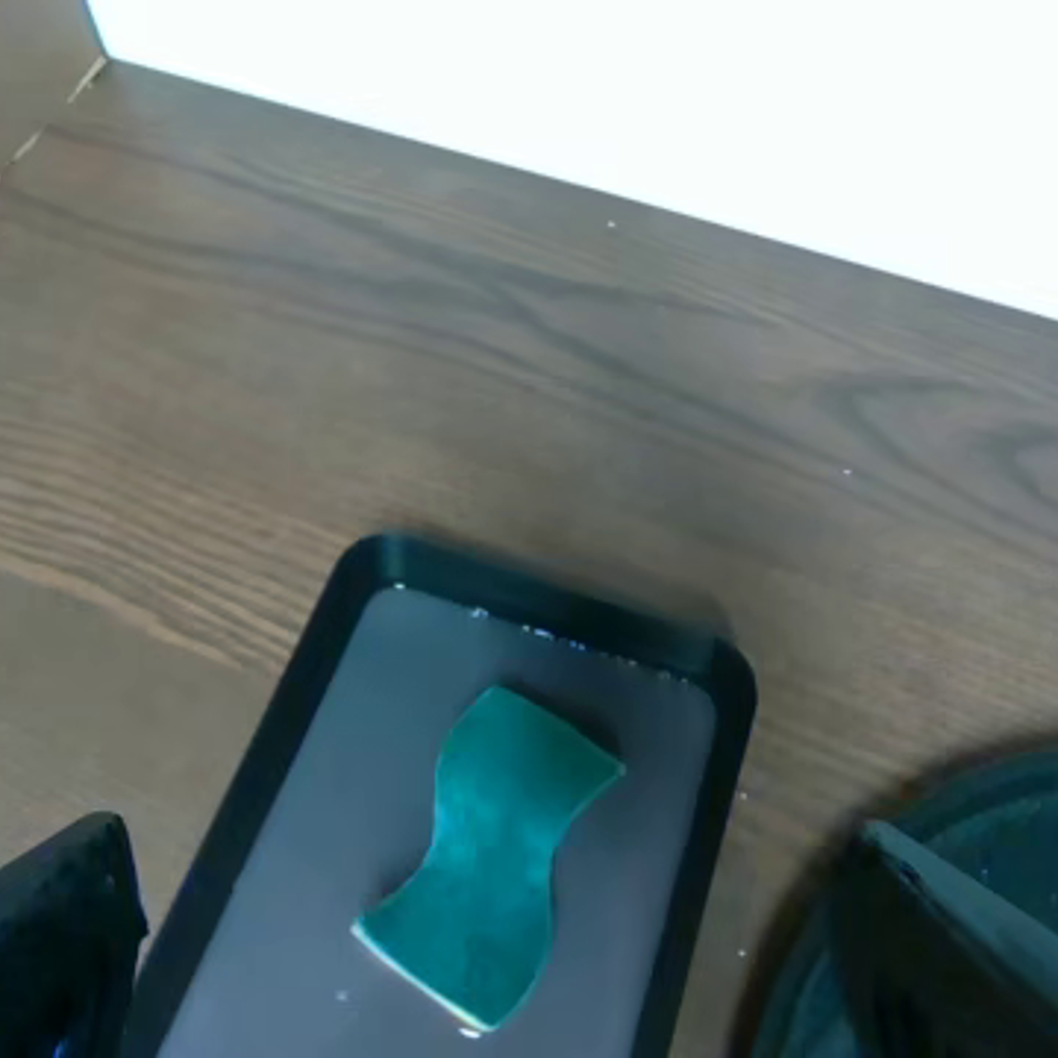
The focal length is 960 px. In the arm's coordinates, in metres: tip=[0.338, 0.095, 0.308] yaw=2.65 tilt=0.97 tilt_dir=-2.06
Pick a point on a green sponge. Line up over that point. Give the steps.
Green sponge: at (477, 994)
Where the gripper would land: (472, 1008)
Gap right in the image ≈ 0.002 m
Gap up in the image ≈ 0.005 m
Image right, in the arm's axes = (cos(yaw), sin(yaw)) = (cos(2.65), sin(2.65)) = (-0.882, 0.472)
Image up, in the arm's axes = (-sin(yaw), cos(yaw)) = (-0.472, -0.882)
Move = gap right * image right + gap up * image up = 0.002 * (-0.882, 0.472) + 0.005 * (-0.472, -0.882) = (-0.004, -0.003) m
Goal = tip + move = (0.338, 0.095) + (-0.004, -0.003) = (0.334, 0.092) m
Distance to move = sqrt((-0.004)^2 + (-0.003)^2) = 0.005 m
Lined up already (within 0.02 m)? 0.005 < 0.02, so yes
